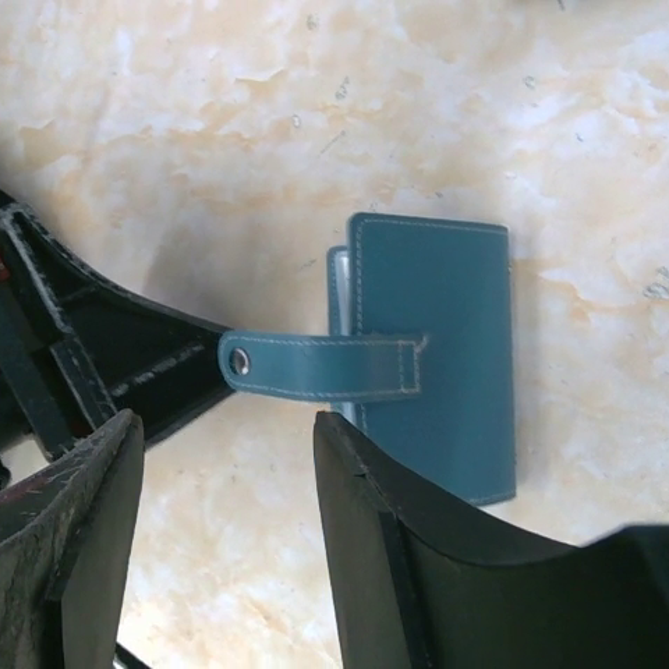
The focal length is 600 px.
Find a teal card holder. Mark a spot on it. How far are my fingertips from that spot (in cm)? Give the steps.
Where the fingertips would meet: pixel (231, 421), depth ≈ 14.9 cm
Teal card holder: pixel (409, 365), depth ≈ 20.3 cm
Ahead = object depth - fingertip depth = 20.3 - 14.9 = 5.4 cm
Right of the fingertips ≈ 5.8 cm
Down from the fingertips ≈ -1.1 cm
Total distance = √(ahead² + right² + down²) = √(5.4² + 5.8² + (-1.1)²) = 8.0 cm
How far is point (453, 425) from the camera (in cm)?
21.5
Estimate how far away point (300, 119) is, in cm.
28.6
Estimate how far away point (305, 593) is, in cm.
28.1
